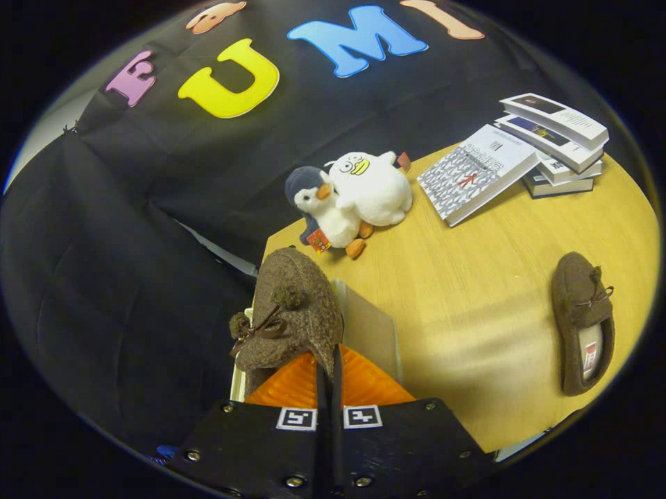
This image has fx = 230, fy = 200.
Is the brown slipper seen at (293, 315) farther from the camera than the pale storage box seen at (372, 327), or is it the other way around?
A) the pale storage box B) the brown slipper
A)
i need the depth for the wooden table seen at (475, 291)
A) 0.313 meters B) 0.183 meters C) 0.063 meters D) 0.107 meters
A)
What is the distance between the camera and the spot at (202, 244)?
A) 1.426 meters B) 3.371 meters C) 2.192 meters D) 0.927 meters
D)
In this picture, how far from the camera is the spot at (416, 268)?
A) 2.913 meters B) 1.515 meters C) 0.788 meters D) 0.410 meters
D)
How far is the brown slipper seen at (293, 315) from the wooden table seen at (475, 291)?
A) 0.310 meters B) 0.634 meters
A)
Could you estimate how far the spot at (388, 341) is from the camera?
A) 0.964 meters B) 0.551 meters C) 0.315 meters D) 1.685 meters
C)
